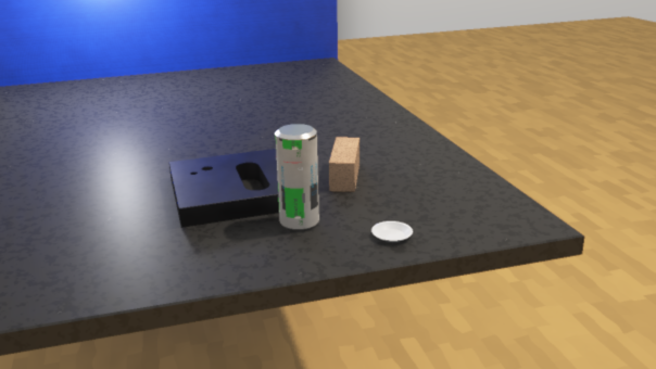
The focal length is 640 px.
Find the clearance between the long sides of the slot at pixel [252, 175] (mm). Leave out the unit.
37

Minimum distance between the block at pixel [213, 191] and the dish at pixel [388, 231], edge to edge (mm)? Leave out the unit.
117

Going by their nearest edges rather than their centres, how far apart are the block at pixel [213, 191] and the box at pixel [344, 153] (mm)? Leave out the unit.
51

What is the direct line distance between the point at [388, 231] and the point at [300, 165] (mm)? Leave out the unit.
145

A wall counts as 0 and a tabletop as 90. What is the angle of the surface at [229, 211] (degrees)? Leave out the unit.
0

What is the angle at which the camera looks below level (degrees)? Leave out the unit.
24

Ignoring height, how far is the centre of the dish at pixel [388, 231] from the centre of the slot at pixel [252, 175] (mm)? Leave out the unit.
239

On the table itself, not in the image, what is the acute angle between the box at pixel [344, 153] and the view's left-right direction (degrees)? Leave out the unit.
84

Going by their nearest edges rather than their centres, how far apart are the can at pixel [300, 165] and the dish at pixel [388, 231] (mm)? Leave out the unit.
75

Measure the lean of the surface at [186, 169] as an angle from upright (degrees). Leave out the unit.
89

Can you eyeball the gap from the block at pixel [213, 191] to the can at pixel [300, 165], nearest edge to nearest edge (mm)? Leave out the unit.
13

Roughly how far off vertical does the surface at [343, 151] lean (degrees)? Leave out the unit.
90

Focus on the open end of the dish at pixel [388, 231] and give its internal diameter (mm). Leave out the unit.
46

